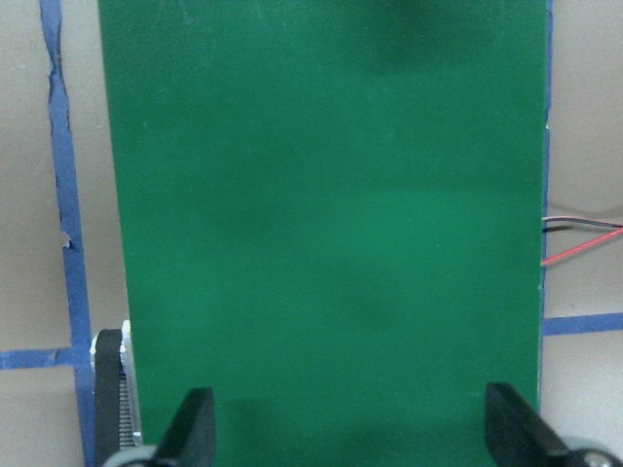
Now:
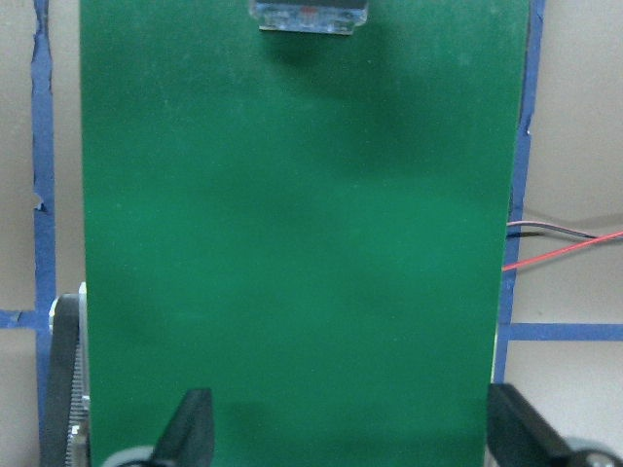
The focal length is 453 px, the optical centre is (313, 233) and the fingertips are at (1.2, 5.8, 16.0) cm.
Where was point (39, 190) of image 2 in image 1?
[66, 228]
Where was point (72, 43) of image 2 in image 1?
[86, 79]
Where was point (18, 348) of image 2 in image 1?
[58, 386]
